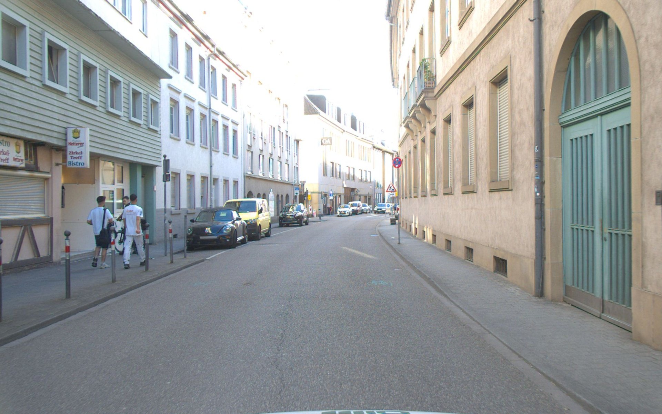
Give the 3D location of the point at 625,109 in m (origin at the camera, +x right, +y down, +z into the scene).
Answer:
(3.63, -1.13, 7.00)

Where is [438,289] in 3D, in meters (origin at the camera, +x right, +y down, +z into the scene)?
(1.90, 1.53, 10.37)

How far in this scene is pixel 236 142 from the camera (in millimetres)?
36243

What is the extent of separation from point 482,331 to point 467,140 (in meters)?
8.54

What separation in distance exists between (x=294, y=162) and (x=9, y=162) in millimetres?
45330

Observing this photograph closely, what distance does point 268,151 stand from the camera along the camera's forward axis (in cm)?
4501

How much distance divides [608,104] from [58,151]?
42.4 feet

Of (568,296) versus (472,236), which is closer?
(568,296)

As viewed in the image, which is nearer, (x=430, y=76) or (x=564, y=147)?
(x=564, y=147)

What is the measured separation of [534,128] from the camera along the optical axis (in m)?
9.31

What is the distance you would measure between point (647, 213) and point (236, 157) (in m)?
31.3

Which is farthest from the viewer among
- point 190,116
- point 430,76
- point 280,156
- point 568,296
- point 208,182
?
point 280,156

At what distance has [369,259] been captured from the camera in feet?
51.7

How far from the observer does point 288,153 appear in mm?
53820

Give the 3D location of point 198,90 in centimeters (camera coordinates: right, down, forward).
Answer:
(-706, -550, 2839)

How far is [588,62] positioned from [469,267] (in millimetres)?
5691

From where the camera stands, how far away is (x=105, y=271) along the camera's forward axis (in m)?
13.0

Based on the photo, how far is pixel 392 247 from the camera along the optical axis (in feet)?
66.3

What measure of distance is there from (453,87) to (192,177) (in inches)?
618

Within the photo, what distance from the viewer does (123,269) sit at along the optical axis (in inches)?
520

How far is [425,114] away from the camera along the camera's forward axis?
20.3 metres

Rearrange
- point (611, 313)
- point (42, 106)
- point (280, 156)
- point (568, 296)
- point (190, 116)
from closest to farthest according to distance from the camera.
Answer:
point (611, 313) → point (568, 296) → point (42, 106) → point (190, 116) → point (280, 156)

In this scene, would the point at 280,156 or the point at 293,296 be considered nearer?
the point at 293,296
